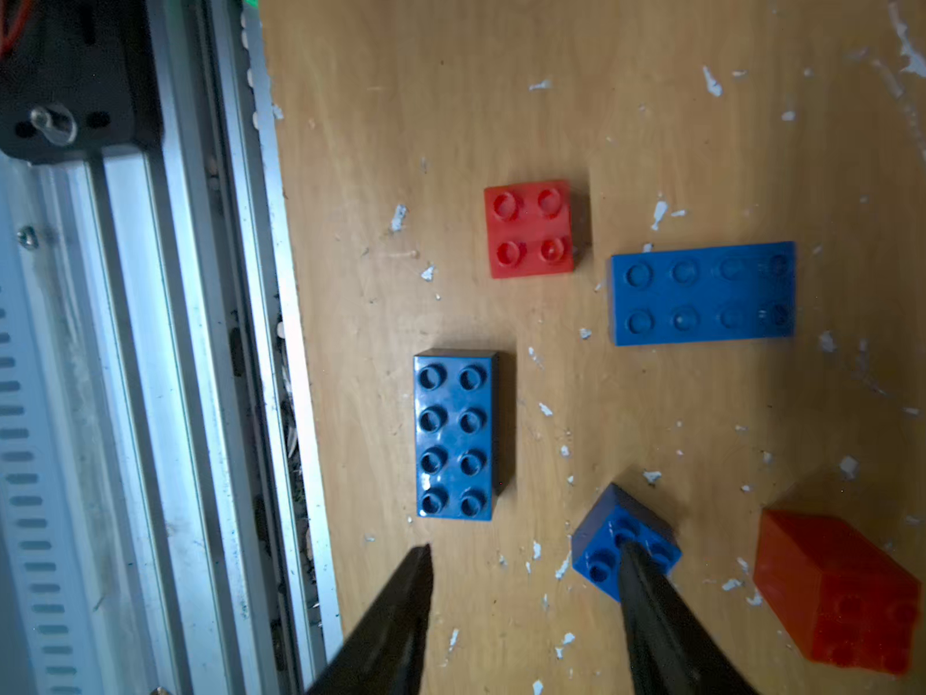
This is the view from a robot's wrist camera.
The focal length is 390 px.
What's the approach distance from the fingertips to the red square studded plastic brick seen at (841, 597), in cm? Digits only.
2.0
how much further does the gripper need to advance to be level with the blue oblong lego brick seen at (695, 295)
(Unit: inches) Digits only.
2.8
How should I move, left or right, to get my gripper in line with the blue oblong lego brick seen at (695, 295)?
right
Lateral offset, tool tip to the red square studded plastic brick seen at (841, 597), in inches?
right by 4.3
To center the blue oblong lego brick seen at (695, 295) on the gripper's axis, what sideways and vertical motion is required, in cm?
right by 6.4 / up by 4.0
